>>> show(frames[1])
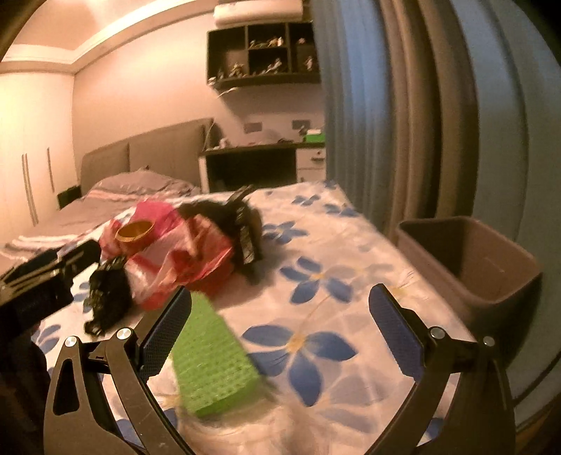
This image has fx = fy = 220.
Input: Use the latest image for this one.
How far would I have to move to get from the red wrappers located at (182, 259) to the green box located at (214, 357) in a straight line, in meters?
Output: 0.128
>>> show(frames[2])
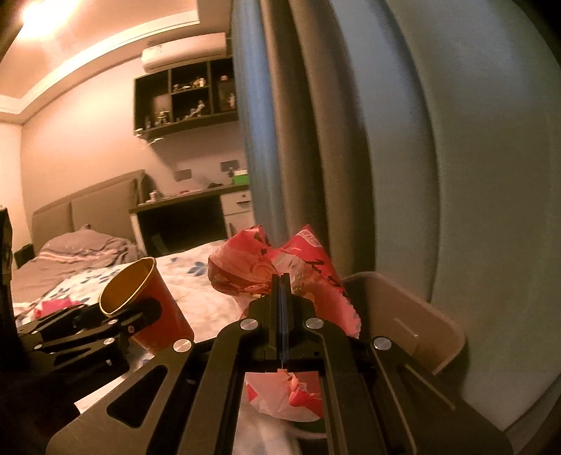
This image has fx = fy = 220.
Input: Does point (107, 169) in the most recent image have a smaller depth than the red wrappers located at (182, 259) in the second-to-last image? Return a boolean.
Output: False
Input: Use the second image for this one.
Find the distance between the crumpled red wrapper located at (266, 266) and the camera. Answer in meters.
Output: 0.139
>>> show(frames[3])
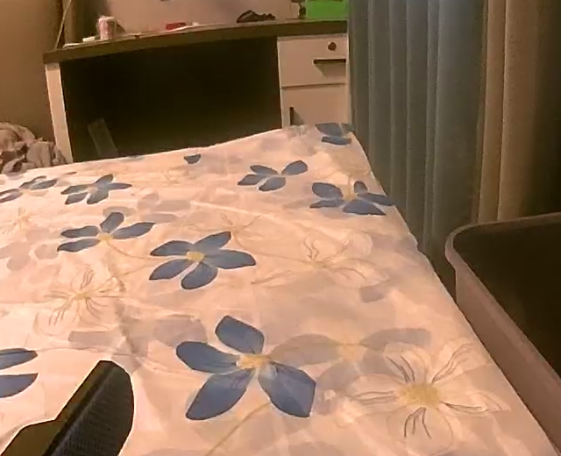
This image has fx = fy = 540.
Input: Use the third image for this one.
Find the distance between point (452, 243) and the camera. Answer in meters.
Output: 0.372
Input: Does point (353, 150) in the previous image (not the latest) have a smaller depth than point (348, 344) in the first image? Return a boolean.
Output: False
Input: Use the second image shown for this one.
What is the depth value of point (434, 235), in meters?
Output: 0.222
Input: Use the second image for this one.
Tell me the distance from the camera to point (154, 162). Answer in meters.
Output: 1.755
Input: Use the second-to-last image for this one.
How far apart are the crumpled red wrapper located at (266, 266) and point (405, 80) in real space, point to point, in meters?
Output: 0.269
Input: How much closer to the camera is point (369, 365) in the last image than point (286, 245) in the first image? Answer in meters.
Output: 0.053
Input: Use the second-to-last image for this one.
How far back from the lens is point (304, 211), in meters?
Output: 0.400
